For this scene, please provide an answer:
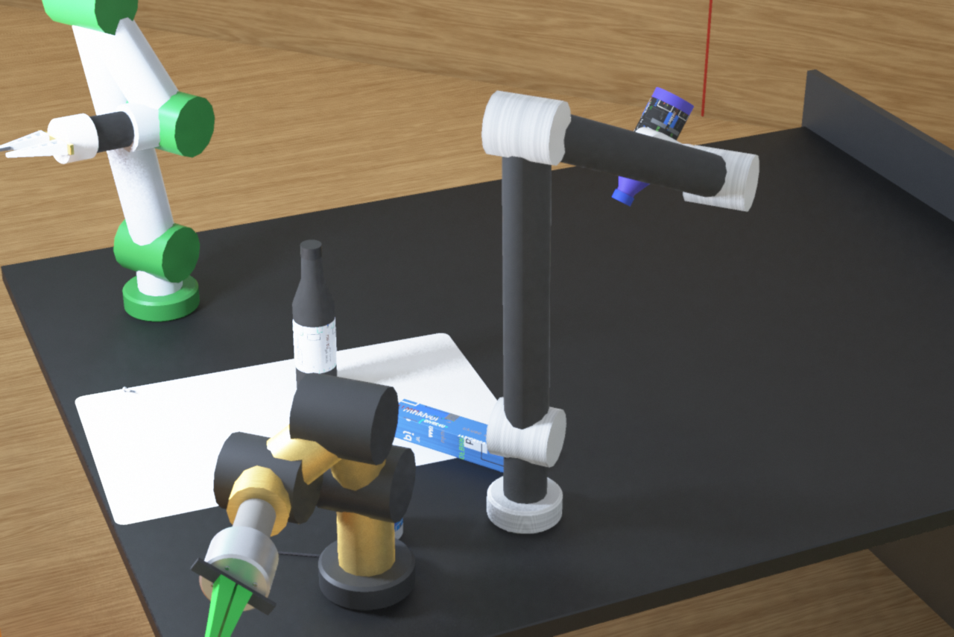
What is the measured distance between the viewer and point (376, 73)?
19.136ft

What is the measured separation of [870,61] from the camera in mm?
5216

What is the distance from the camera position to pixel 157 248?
264.8cm

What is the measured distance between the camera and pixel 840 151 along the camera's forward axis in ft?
10.877

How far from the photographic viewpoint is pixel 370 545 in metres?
2.062

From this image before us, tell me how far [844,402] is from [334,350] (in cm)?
74.0

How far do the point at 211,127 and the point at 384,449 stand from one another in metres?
0.768

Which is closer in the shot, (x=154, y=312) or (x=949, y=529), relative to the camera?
(x=154, y=312)

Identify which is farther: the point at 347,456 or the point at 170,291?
the point at 170,291

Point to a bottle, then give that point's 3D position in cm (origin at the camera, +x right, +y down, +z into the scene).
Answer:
(314, 317), at (-22.9, -0.2, 244.6)

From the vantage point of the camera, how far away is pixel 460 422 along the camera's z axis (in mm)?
2383

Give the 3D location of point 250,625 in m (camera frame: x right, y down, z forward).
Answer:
(-0.268, 0.363, 2.055)

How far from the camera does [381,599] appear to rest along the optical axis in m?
2.073

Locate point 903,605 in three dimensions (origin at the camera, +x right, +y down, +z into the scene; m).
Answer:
(0.820, 0.551, 3.341)

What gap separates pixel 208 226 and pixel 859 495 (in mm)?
2825

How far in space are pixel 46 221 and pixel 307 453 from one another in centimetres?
307.4

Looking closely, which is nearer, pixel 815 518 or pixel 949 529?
pixel 815 518

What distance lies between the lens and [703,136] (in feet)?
17.621
